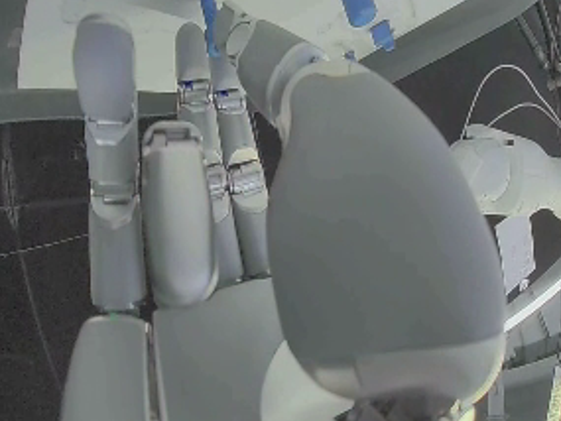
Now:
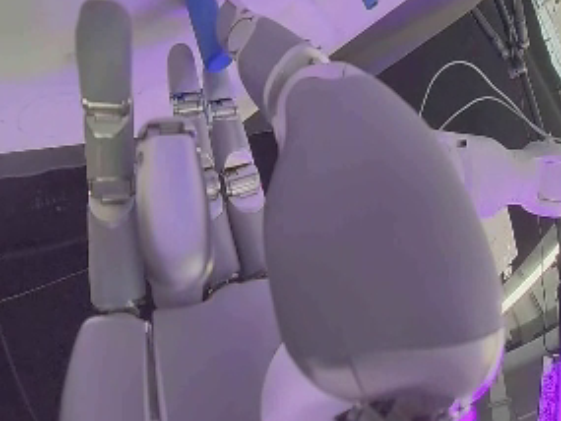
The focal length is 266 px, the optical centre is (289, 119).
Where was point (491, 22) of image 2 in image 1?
[534, 32]
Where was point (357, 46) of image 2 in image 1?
[425, 31]
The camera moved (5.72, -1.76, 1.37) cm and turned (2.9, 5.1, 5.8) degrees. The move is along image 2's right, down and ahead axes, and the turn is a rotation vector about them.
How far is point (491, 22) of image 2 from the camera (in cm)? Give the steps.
Same point in image 1: (534, 32)
Lens distortion: too large to triangulate
Depth ≈ 62.9 cm
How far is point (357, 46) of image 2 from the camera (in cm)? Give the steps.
Same point in image 1: (425, 31)
Lens distortion: too large to triangulate
Depth ≈ 40.4 cm
